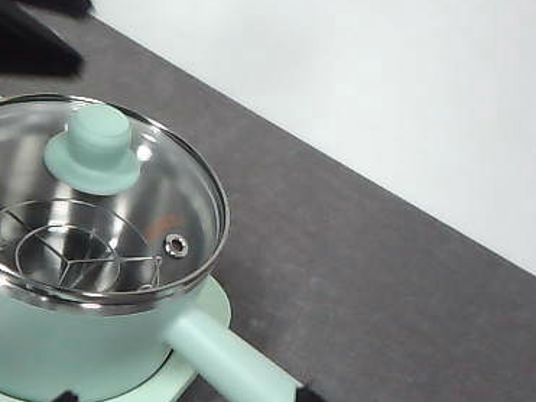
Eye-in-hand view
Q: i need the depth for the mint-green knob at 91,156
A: approx. 31.4 cm
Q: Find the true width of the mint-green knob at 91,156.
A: approx. 4.2 cm
